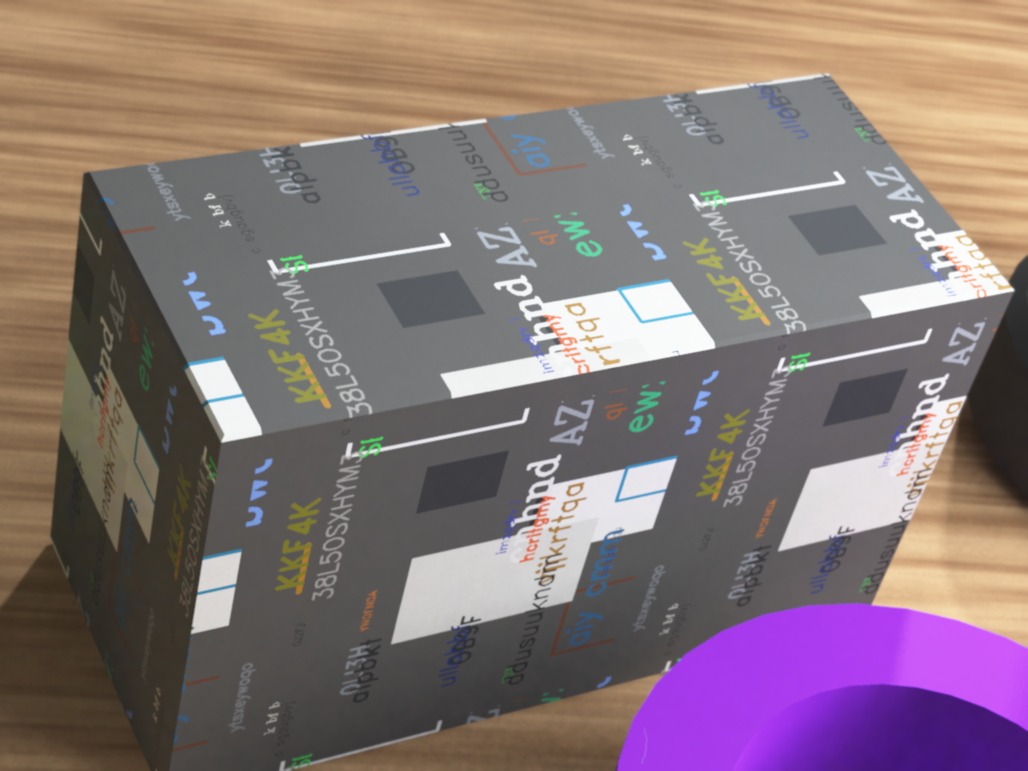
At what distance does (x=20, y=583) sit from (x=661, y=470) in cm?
13.5

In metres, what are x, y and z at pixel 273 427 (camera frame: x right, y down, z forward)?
(-0.039, 0.007, 0.377)

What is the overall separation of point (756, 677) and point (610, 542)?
0.128 ft

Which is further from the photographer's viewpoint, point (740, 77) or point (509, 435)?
point (740, 77)

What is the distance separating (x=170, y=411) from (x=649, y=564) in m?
0.109

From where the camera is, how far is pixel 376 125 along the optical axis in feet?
1.985

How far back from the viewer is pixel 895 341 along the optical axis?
1.437ft

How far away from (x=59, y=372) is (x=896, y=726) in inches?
7.93

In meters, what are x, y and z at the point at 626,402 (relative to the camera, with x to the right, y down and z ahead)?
(0.020, 0.003, 0.414)

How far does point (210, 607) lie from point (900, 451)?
14.8cm

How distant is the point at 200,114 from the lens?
59.4 centimetres

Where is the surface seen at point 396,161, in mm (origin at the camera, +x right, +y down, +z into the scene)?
(-22, -42, 434)

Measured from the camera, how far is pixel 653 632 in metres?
0.473

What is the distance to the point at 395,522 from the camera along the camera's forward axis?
0.408 m

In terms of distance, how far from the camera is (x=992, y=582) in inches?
20.72

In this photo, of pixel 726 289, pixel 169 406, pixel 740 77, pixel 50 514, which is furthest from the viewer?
pixel 740 77

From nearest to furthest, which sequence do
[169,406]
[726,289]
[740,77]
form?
[169,406] → [726,289] → [740,77]

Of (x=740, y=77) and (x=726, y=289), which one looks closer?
(x=726, y=289)

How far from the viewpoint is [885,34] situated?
2.252 ft

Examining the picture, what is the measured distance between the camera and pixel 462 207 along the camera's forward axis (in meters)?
0.428

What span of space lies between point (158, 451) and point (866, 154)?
0.158m

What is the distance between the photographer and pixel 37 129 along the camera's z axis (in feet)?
1.891
